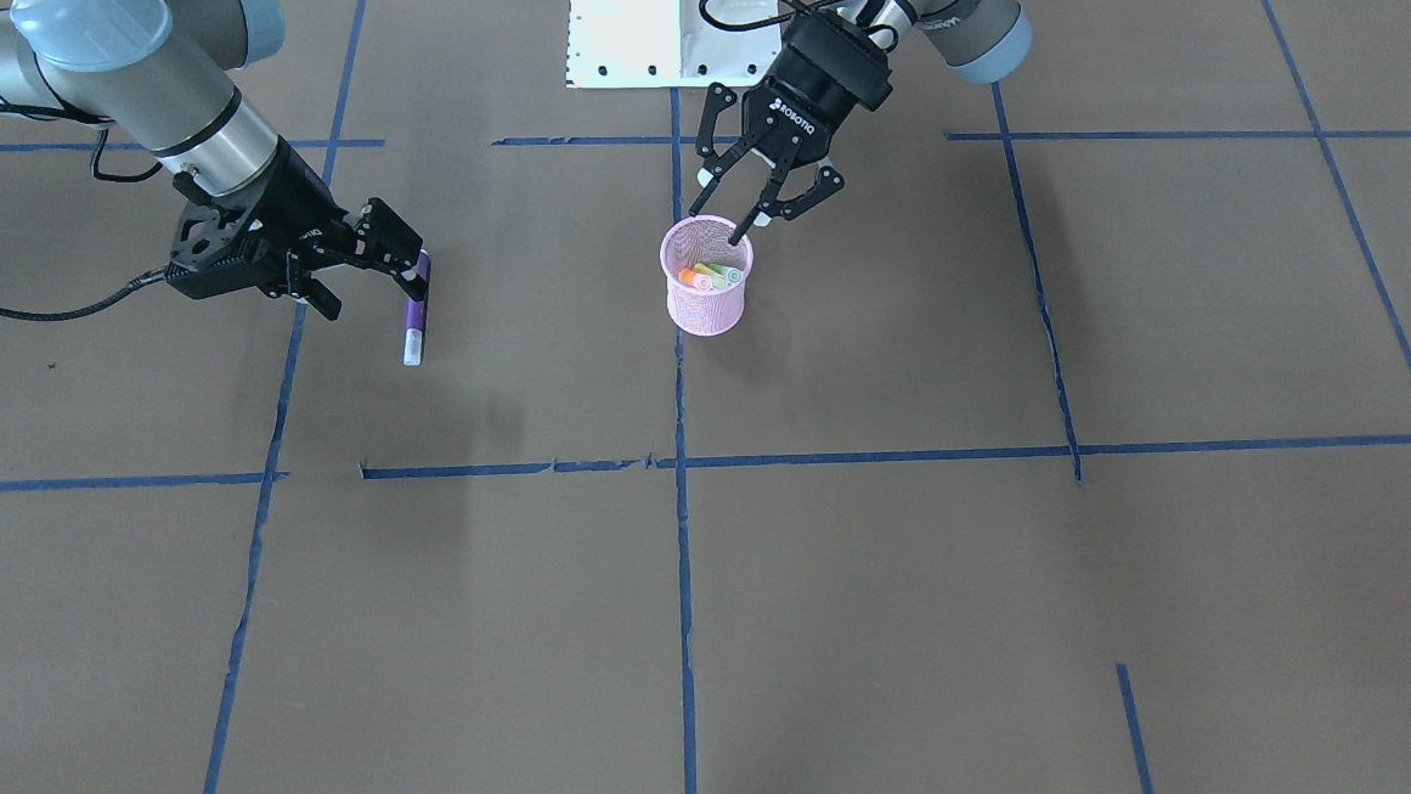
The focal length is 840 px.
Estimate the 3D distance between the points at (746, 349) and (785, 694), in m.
0.341
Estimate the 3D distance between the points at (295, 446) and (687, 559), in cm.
40.0
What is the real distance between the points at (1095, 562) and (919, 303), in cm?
31.6
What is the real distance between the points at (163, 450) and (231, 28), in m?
0.408
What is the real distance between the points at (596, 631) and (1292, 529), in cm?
68.8
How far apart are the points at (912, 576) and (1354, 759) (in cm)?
41.6
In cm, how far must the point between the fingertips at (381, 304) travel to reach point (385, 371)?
11.9
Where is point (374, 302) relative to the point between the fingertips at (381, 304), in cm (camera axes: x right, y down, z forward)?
-5.8, -1.1, 12.2
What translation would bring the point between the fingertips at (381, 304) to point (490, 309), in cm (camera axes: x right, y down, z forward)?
6.3, -0.4, 12.6
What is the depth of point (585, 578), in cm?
78.4
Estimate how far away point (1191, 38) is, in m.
1.100
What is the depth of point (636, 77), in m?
1.021
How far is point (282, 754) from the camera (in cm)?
71.7
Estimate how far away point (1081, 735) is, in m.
0.743
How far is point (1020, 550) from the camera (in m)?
0.813
